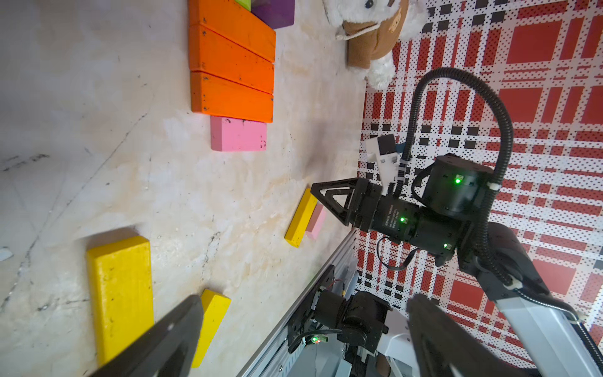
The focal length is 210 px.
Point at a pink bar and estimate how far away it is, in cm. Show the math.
Position in the image: (238, 134)
Edges: (237, 151), (238, 119)
Span in the image = √((238 − 237)² + (151 − 119)²) = 32 px
Real span ≈ 2.9 cm
Depth = focal length × real span / span in the image = 210 × 2.9 / 32 = 19.0 cm
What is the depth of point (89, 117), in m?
0.124
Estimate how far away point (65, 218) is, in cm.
12.2
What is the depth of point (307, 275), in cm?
43.8
